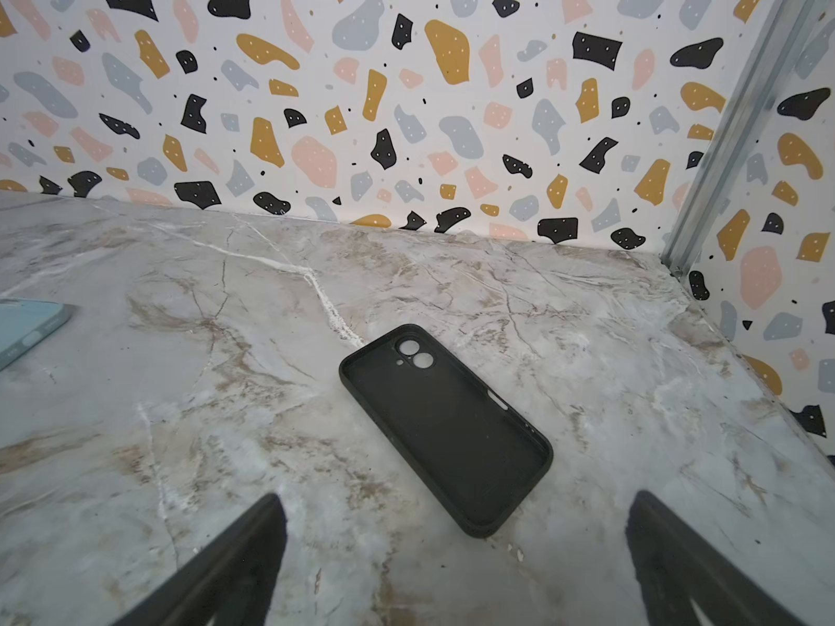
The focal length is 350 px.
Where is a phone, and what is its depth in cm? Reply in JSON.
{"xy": [470, 446], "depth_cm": 21.5}
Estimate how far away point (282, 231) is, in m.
0.424
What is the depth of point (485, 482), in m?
0.198
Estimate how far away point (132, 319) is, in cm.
28.7
